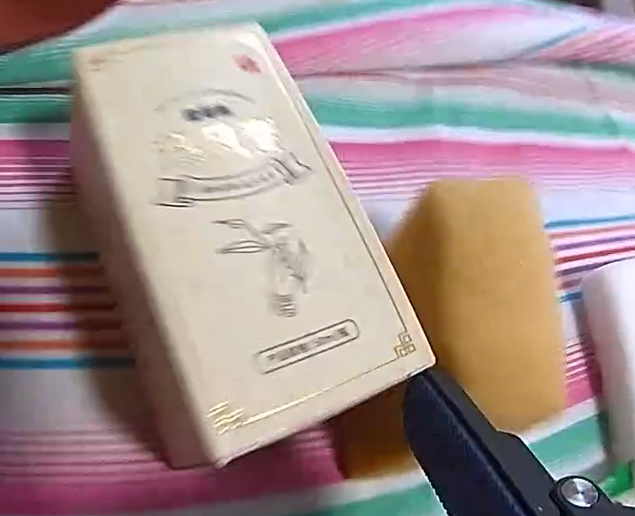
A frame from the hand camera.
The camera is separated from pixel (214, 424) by 9.3 centimeters.
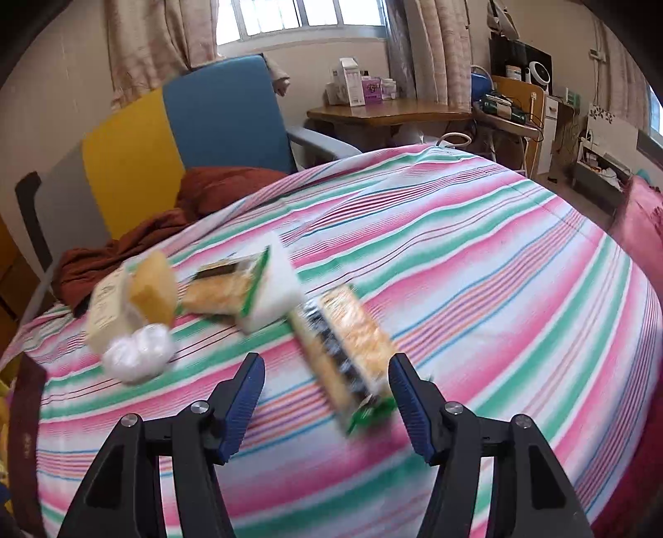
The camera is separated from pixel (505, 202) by 27.0 centimeters.
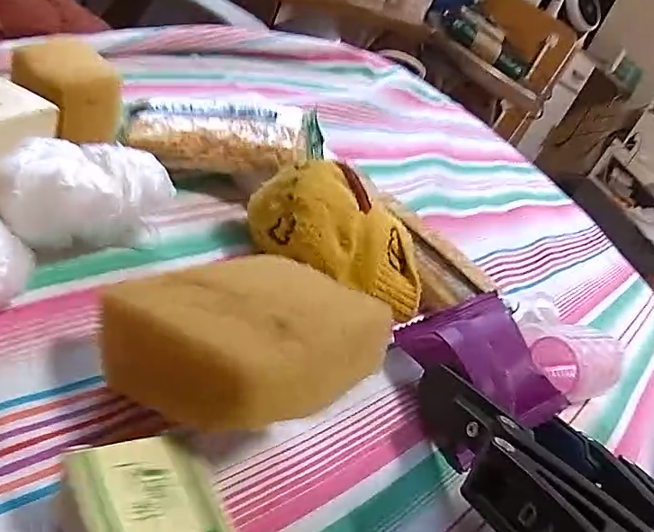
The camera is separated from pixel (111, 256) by 20.8 centimeters.
